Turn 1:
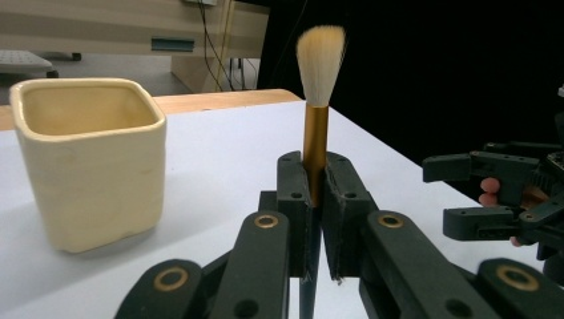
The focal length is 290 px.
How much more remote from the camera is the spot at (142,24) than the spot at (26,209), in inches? 40.3 inches
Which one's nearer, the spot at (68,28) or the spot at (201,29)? The spot at (68,28)
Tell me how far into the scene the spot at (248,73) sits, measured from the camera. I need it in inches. 77.9 inches
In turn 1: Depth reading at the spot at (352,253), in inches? 3.2 inches
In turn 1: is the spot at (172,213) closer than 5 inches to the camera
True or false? False
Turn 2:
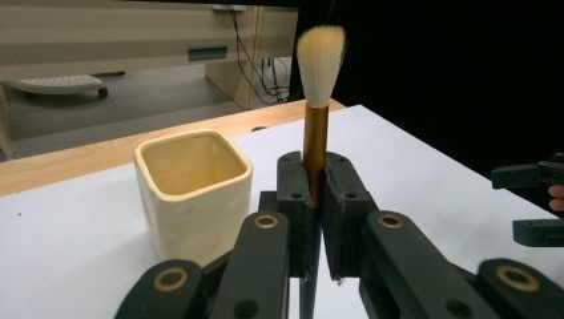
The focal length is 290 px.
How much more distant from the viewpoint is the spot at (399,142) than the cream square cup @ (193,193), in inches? 12.9 inches
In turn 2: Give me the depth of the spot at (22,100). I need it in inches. 61.0 inches
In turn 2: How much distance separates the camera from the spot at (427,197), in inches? 16.5 inches
